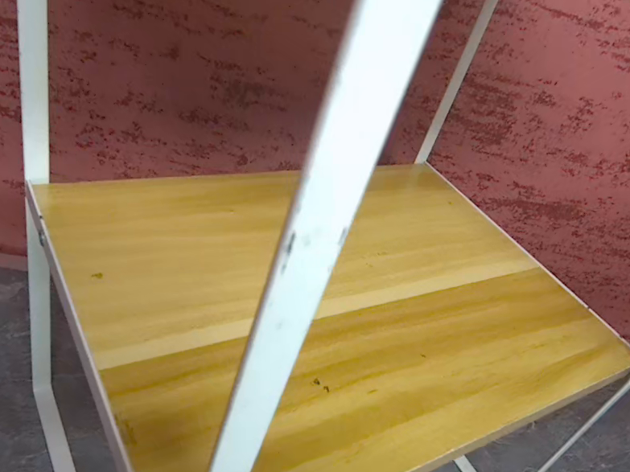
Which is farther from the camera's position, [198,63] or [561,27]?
[561,27]

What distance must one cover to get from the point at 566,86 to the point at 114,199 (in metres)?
0.376

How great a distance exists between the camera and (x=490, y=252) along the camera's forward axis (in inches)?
14.06

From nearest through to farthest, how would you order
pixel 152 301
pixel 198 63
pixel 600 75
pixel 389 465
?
pixel 389 465, pixel 152 301, pixel 198 63, pixel 600 75

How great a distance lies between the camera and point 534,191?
0.534 m

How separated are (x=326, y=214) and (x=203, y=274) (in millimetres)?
168

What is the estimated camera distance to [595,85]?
47.8 centimetres

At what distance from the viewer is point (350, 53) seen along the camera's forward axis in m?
0.082

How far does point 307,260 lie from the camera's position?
10.4cm

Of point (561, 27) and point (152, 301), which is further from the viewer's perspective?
point (561, 27)

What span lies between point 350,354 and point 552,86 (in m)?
0.326

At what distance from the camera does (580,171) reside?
0.530m

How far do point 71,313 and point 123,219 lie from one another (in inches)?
2.52

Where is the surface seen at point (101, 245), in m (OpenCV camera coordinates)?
(-0.102, 0.005, 0.251)

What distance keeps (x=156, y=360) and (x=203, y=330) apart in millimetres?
25

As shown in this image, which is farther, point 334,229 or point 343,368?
point 343,368

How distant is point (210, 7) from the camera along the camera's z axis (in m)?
0.387

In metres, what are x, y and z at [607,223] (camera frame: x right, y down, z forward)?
(0.294, -0.009, 0.576)

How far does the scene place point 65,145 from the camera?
1.393 ft

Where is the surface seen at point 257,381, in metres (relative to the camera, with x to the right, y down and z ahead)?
(-0.014, 0.031, 0.121)

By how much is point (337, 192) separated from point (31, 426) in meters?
0.331

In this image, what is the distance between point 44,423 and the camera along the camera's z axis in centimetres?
33.9

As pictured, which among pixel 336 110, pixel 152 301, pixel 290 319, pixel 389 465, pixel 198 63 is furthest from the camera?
pixel 198 63
